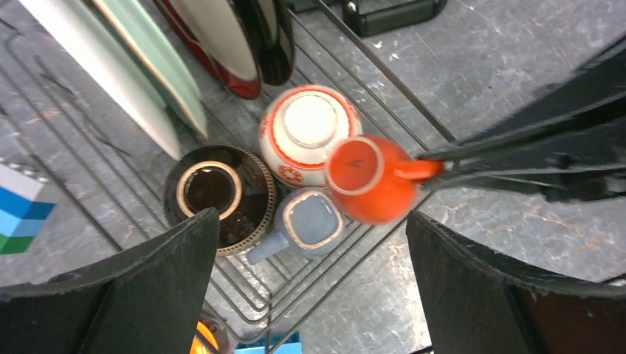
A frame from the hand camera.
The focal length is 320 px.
Is the arm lined up on the orange cup at x=374, y=175, give or take 2 cm? Write 1 for yes and 0 for no. 0
Forward gap along the tool axis between gripper tips and the orange cup at x=374, y=175? Approximately 4.1 cm.
Find: distance between gripper tips and the patterned white cup at x=309, y=121. Approximately 15.7 cm.
